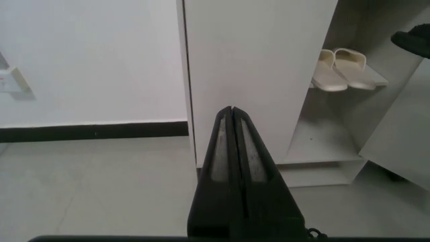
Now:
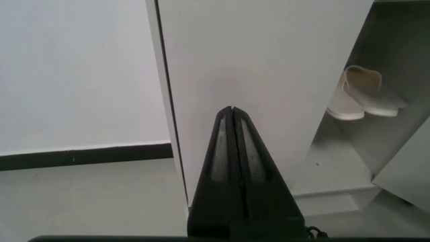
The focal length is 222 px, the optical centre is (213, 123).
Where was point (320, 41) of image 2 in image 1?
[304, 17]
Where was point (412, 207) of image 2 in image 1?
[397, 182]
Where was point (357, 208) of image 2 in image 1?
[346, 180]
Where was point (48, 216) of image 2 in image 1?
[75, 178]
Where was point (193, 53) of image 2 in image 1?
[209, 23]
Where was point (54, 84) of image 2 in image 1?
[85, 62]
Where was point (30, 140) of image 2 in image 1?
[60, 114]
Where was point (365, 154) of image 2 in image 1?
[354, 131]
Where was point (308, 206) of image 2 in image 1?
[302, 177]
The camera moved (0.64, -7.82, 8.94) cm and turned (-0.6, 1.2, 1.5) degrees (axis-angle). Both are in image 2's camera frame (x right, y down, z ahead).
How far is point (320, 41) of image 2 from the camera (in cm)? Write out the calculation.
Same point in image 1: (304, 17)
Lens distortion: small
Without the rotation = (304, 17) rotated by (0.6, -1.2, -1.5) degrees = (296, 13)
Shift in y = 13 - 41 = -28 px
Pixels from centre = 13 - 123 = -110 px
Depth = (focal length · move down - pixels from centre · move ahead) / shift = (222 · (-7.82) - (-110) · 8.94) / (-28) = (-1736.04 - (-983.4)) / (-28) = -752.64 / (-28) = 26.9 cm
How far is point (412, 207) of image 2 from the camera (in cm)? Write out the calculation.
Same point in image 1: (397, 182)
Lens distortion: small
Without the rotation = (397, 182) rotated by (0.6, -1.2, -1.5) degrees = (390, 174)
Shift in y = 174 - 207 = -33 px
Pixels from centre = 174 - 123 = 51 px
Depth = (focal length · move down - pixels from centre · move ahead) / shift = (222 · (-7.82) - 51 · 8.94) / (-33) = (-1736.04 - 455.94) / (-33) = -2191.98 / (-33) = 66.4 cm
